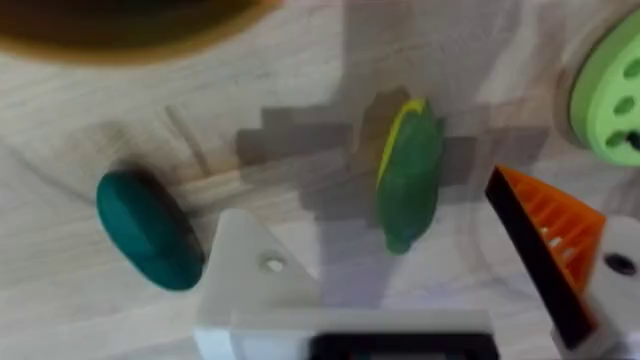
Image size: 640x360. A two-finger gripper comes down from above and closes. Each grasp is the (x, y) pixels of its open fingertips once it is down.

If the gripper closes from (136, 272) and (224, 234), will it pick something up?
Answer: Yes

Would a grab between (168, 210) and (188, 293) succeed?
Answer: No

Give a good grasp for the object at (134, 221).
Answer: [[95, 223], [212, 226]]

